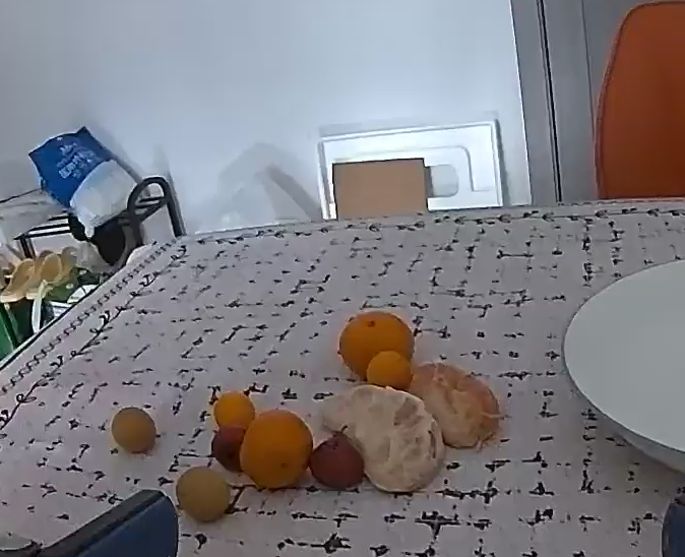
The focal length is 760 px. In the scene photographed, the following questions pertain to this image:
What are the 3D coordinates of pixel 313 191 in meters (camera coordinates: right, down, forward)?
(-0.079, -0.234, 2.043)

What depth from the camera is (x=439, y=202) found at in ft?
6.306

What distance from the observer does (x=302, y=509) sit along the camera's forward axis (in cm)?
34.9

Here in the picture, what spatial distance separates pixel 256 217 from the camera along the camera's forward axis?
1.892 meters

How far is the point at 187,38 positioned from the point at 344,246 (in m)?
1.515

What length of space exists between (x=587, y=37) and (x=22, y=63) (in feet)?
5.305

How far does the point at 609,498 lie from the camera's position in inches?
12.26

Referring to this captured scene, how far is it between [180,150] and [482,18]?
91.2cm

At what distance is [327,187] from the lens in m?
1.986

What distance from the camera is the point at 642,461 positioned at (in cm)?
32.9

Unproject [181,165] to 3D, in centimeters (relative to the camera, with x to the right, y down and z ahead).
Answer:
(-46.1, -32.4, 212.5)

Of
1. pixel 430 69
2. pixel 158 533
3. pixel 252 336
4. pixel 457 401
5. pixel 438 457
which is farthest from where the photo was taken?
pixel 430 69

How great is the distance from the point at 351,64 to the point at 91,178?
777 millimetres

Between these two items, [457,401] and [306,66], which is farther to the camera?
[306,66]

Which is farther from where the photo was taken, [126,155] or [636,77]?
[126,155]

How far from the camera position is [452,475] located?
0.351 metres

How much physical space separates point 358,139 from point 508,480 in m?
1.653

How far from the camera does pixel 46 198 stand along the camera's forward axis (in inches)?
84.96

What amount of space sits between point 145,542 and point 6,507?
0.324 meters

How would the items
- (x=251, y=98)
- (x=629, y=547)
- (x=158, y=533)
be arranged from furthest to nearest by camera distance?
(x=251, y=98) > (x=629, y=547) > (x=158, y=533)

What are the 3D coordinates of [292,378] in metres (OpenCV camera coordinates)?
(-0.031, 0.060, 0.459)

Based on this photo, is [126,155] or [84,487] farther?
[126,155]

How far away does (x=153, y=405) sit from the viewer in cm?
45.9
